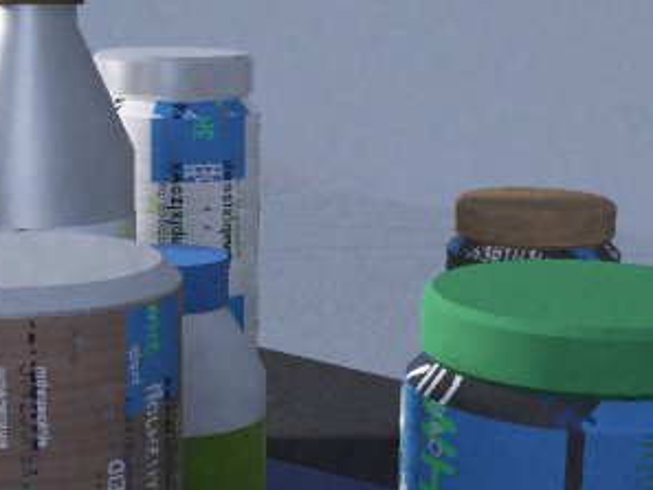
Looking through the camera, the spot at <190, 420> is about 38.5 centimeters away.
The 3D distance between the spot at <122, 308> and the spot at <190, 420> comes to 10.2 centimeters.
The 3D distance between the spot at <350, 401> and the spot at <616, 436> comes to 35.8 centimeters.
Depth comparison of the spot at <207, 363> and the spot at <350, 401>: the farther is the spot at <350, 401>.
